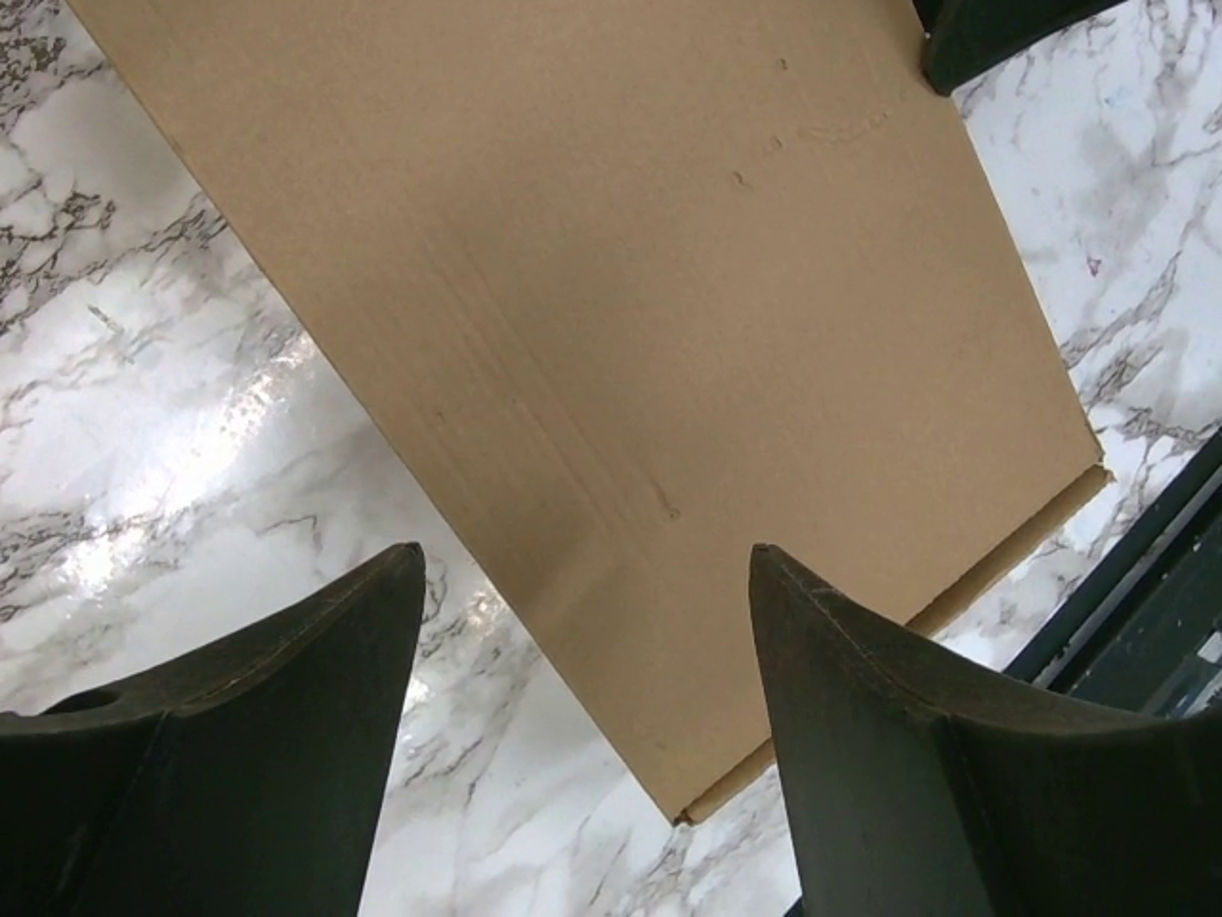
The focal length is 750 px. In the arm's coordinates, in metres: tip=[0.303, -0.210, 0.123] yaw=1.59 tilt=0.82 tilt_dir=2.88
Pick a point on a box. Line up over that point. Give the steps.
Box: pixel (659, 276)
Spot straight below the gripper: (542, 525)
Gap right in the image: about 0.030 m
Gap up in the image: about 0.062 m
Image right, in the arm's axes = (cos(yaw), sin(yaw)) = (cos(1.59), sin(1.59)) = (-0.019, 1.000)
Image up, in the arm's axes = (-sin(yaw), cos(yaw)) = (-1.000, -0.019)
Move = gap right * image right + gap up * image up = 0.030 * (-0.019, 1.000) + 0.062 * (-1.000, -0.019) = (-0.063, 0.029) m
Goal = tip + move = (0.303, -0.210) + (-0.063, 0.029) = (0.240, -0.181) m
Length of the move = sqrt((-0.063)^2 + 0.029^2) = 0.069 m
Lined up already (within 0.02 m)? 0.069 >= 0.02, so no
